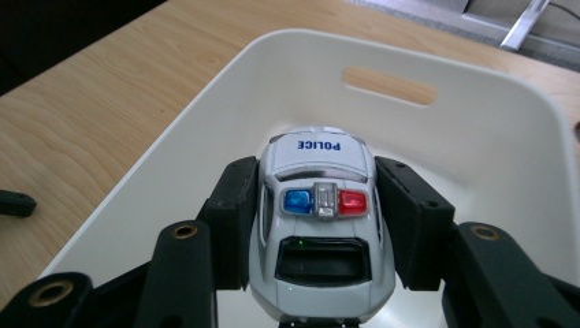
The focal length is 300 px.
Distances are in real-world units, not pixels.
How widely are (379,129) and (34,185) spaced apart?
1.026 feet

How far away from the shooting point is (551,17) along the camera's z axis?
145.1cm

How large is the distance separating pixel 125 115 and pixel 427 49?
34.7 cm

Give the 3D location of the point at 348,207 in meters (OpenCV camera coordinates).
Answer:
(0.016, 0.012, 0.081)

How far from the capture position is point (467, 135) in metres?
0.216

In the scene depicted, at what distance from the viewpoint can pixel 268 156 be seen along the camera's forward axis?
9.6cm

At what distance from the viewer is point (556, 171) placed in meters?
0.148

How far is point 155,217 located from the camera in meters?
0.178

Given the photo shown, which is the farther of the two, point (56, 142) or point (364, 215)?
point (56, 142)

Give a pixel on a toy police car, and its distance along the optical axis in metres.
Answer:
(319, 211), 0.079 metres

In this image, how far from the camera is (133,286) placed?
6.4 cm

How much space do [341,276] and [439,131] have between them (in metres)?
0.189

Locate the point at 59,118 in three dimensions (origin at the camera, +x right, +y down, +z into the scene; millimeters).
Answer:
(-246, -50, 316)

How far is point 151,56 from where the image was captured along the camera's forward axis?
36.9 cm

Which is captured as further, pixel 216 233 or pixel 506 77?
pixel 506 77

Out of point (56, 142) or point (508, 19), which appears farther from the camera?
point (508, 19)

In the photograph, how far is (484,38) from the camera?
4.809 feet

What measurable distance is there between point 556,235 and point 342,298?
12.5 cm
